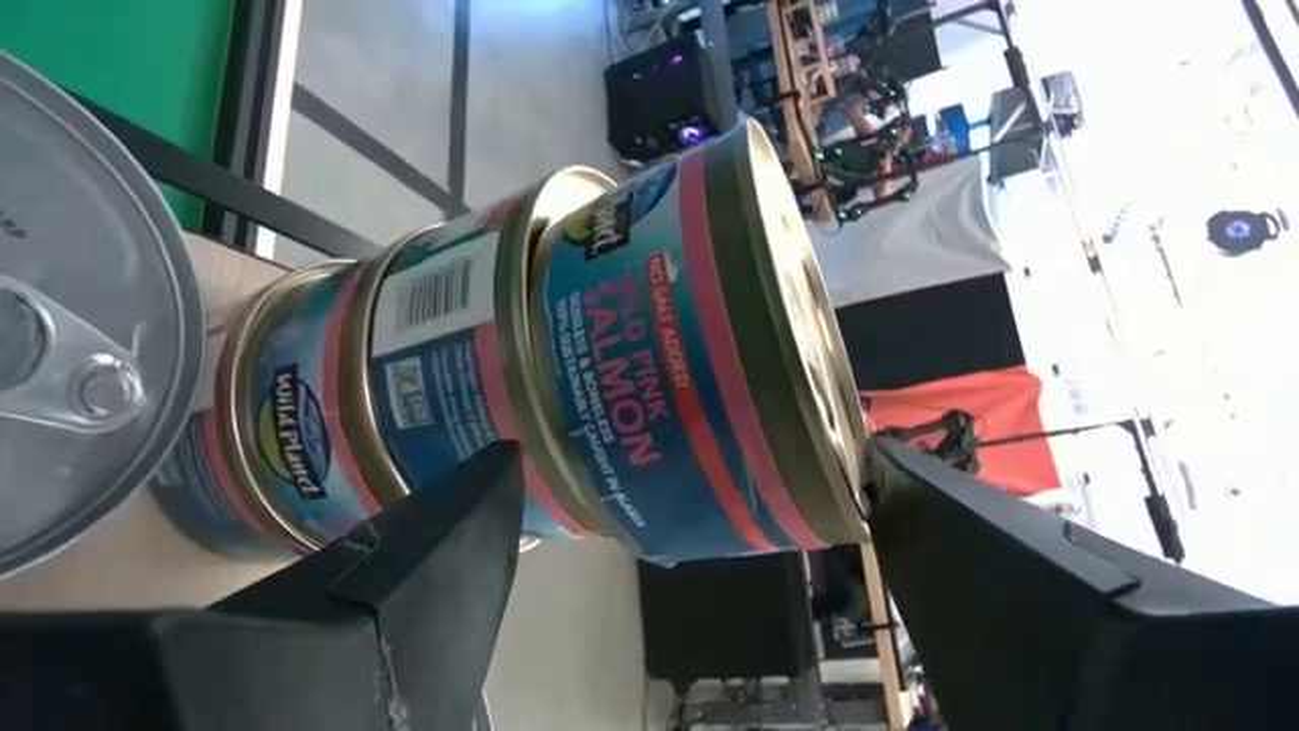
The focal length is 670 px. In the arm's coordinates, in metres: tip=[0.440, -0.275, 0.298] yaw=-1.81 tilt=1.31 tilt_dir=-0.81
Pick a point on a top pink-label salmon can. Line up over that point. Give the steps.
Top pink-label salmon can: at (670, 366)
Where the gripper would land: (708, 473)
Offset right in the picture ≈ -0.014 m
Offset up in the picture ≈ 0.013 m
Picture right, in the arm's axes = (cos(yaw), sin(yaw)) = (cos(-1.81), sin(-1.81)) = (-0.237, -0.972)
Picture up, in the arm's axes = (-sin(yaw), cos(yaw)) = (0.972, -0.237)
Move = offset right * picture right + offset up * picture up = -0.014 * (-0.237, -0.972) + 0.013 * (0.972, -0.237) = (0.016, 0.011) m
New position = tip + move = (0.440, -0.275) + (0.016, 0.011) = (0.456, -0.264) m
Length of the move = sqrt(0.016^2 + 0.011^2) = 0.019 m
Lined up before moving (within 0.02 m)? 0.019 < 0.02, so yes
